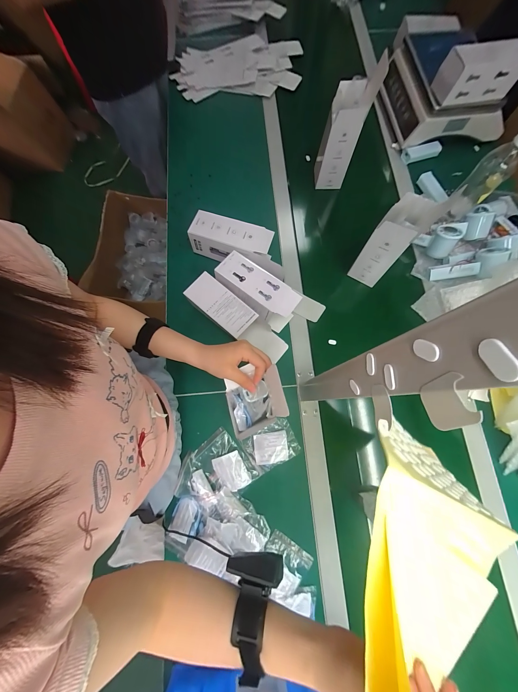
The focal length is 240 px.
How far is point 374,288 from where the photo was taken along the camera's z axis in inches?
32.47

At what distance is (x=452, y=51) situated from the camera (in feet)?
1.793

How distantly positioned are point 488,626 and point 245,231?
61.21 inches

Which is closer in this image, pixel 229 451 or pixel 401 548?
pixel 401 548

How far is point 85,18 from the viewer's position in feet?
1.880

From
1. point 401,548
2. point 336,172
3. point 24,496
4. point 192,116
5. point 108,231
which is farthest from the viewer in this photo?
point 108,231

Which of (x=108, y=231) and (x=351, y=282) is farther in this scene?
(x=108, y=231)

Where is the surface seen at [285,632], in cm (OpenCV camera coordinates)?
(2.9, 30.9, 25.8)

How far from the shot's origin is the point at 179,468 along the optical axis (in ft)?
1.514

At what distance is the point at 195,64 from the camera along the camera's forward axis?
2.347ft

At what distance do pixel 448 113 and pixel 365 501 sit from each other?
947 millimetres

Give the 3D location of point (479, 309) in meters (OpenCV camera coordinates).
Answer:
(0.092, -0.015, 0.100)

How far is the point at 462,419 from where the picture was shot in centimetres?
11.6

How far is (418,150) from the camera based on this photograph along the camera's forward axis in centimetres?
69.3

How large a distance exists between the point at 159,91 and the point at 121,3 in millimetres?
164

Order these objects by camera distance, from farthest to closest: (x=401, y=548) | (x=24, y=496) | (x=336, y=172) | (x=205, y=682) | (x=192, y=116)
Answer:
1. (x=192, y=116)
2. (x=336, y=172)
3. (x=205, y=682)
4. (x=401, y=548)
5. (x=24, y=496)

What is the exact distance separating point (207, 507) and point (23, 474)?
1.323ft

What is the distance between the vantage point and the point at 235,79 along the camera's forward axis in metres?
0.735

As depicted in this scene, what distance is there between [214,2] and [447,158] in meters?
0.921

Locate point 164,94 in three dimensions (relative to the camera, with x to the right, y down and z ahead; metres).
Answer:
(-0.278, -0.737, 0.701)

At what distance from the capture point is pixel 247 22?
2.486ft

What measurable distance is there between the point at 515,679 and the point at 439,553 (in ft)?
3.758

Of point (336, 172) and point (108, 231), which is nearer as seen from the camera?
point (336, 172)
